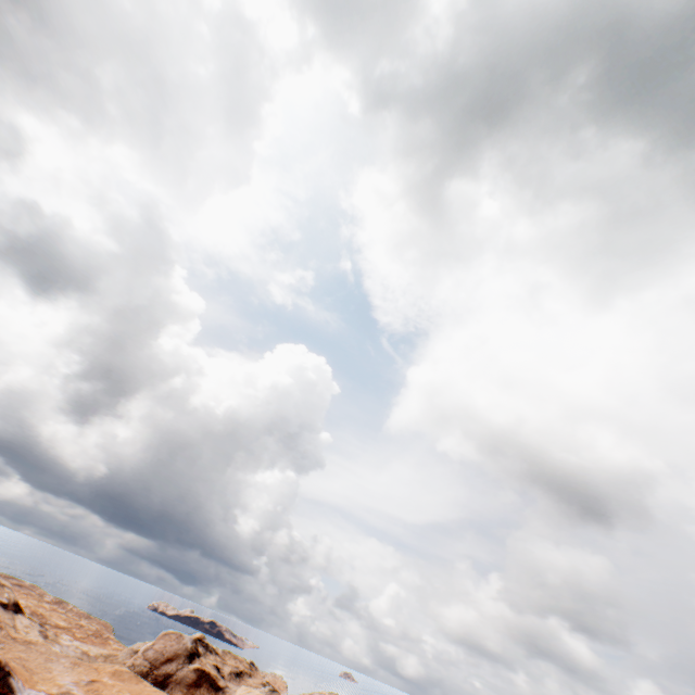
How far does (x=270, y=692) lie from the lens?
3716cm

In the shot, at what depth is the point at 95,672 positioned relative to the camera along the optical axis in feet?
82.3

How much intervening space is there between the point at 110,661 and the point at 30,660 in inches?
773

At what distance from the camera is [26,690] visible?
18953 mm

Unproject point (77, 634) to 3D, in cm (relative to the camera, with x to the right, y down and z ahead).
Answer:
(-3317, 3531, 4272)

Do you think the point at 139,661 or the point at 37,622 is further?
the point at 139,661

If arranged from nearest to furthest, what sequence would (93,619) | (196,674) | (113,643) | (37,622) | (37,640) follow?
(37,640) → (37,622) → (196,674) → (113,643) → (93,619)

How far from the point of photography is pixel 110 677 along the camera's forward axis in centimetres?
2536

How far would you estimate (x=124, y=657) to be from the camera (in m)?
39.3

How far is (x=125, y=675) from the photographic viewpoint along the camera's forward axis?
26.8 meters

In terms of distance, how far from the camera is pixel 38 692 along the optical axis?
63.0ft

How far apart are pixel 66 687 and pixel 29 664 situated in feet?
13.1

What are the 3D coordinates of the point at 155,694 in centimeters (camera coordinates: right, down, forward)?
(-1412, 2555, 2559)

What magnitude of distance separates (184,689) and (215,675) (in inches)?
119

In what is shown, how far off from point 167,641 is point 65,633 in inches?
505

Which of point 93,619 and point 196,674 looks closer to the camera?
point 196,674

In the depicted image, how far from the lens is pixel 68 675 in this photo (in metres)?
23.6

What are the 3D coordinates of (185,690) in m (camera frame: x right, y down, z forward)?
(-16.60, 35.03, 35.53)

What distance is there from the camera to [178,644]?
39719 millimetres

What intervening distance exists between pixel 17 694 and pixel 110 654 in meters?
28.1

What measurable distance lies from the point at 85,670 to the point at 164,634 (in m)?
19.4

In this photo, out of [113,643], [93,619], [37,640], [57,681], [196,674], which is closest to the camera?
[57,681]
